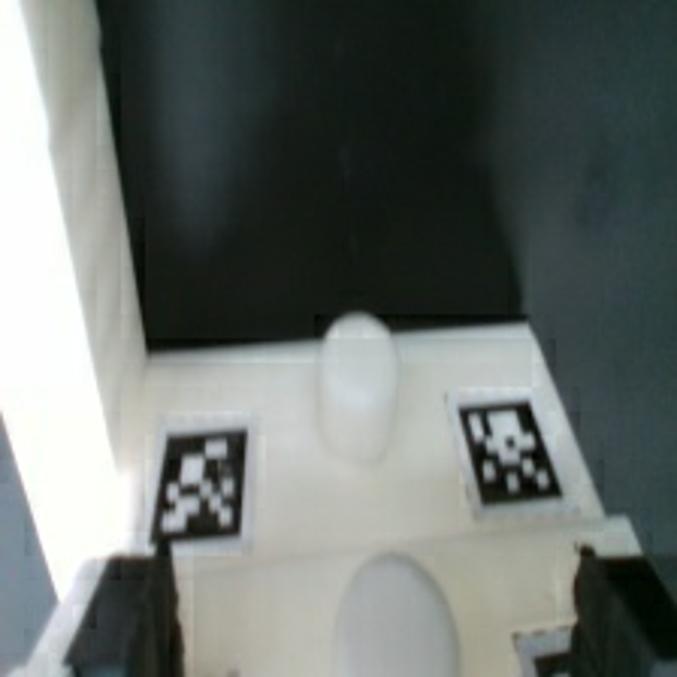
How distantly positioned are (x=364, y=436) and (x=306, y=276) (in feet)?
0.11

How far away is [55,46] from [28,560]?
112mm

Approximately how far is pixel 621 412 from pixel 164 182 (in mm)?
150

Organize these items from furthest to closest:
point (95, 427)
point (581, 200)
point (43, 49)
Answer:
point (581, 200), point (95, 427), point (43, 49)

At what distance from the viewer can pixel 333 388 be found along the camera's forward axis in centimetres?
10.6

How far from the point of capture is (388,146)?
0.397 feet

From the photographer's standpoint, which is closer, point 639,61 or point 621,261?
point 639,61

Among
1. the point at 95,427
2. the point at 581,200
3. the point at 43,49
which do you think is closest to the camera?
the point at 43,49

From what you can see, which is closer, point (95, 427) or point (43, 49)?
point (43, 49)

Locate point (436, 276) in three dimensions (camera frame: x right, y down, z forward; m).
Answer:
(0.027, -0.009, 0.136)

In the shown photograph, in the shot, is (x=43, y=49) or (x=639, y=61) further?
(x=639, y=61)

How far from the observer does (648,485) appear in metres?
0.18

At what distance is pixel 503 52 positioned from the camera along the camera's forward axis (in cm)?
11.6

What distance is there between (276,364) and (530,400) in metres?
0.07

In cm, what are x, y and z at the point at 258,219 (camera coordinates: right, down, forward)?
(-2.2, -1.7, 12.4)

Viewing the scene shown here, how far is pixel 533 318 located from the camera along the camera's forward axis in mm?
145

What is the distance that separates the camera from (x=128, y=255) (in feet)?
0.40

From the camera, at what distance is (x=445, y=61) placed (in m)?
0.12

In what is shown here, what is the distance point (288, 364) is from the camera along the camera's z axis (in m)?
0.13

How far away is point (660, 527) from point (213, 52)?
0.624 ft

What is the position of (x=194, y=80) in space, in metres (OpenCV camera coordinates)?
(-0.034, -0.033, 0.110)

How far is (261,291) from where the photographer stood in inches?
5.17

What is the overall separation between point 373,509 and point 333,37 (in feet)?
0.20
